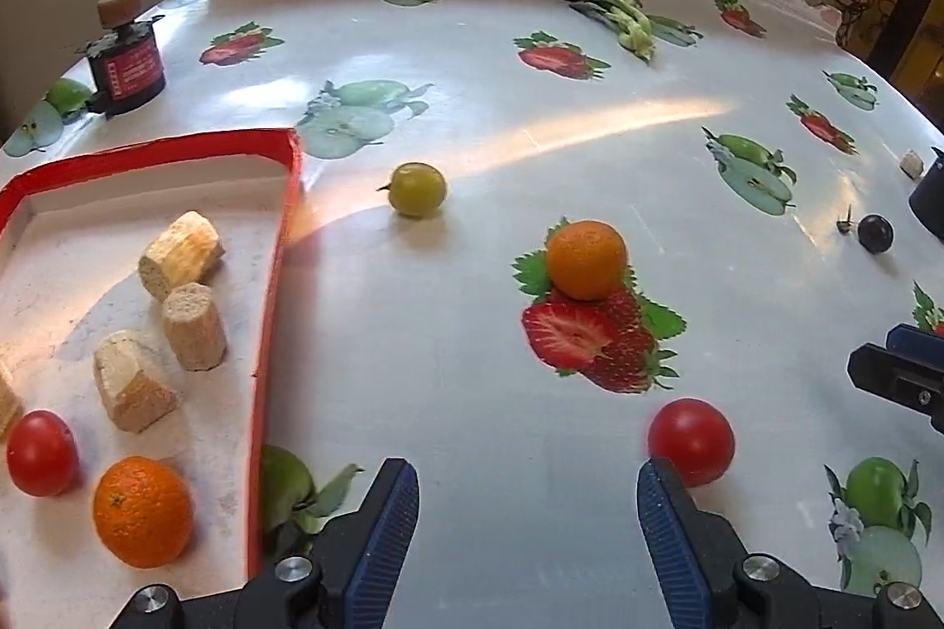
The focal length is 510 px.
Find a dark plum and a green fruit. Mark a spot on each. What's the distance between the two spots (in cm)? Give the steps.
Dark plum: at (875, 232), depth ≈ 28.6 cm
Green fruit: at (418, 189), depth ≈ 22.4 cm
Difference in the image plane ≈ 29.0 cm
Depth difference = 28.6 − 22.4 = 6.2 cm
Total distance = √(difference in the image plane² + depth difference²) = √(29.0² + 6.2²) = 29.7 cm
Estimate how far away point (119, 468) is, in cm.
11.8
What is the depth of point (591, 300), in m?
0.219
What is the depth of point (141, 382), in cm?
13.9
